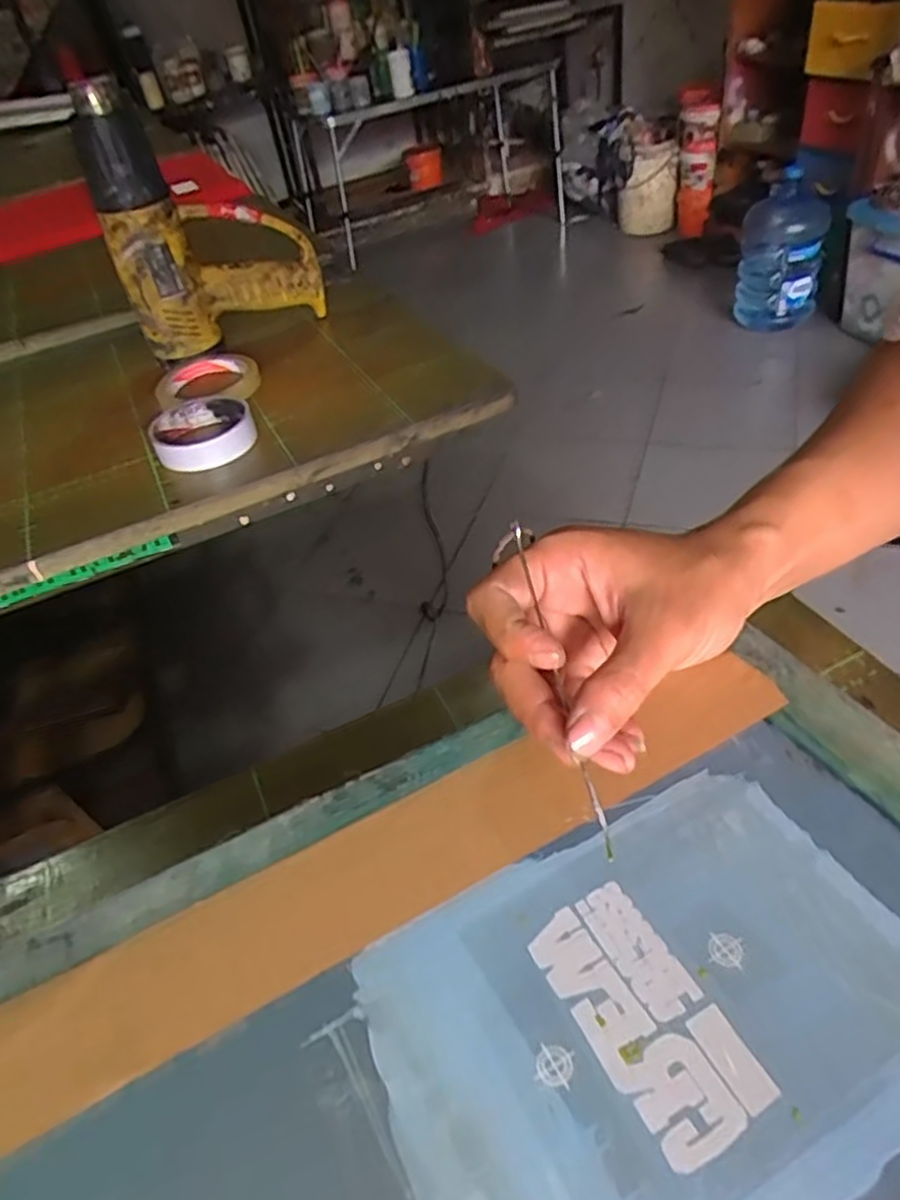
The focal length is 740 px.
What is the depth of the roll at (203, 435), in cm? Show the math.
Edges: (148, 435), (257, 435)
Physical size ≈ 9.1 cm
Size in pixels = 257 - 148 = 109 px
Depth = focal length · physical size / size in pixels = 740 · 9.1 / 109 = 61.8 cm
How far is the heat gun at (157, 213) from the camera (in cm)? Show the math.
Edges: (97, 76), (189, 360)
Physical size ≈ 28.7 cm
Size in pixels = √((189 - 97)² + (360 - 76)²) = 299 px
Depth = focal length · physical size / size in pixels = 740 · 28.7 / 299 = 71.0 cm
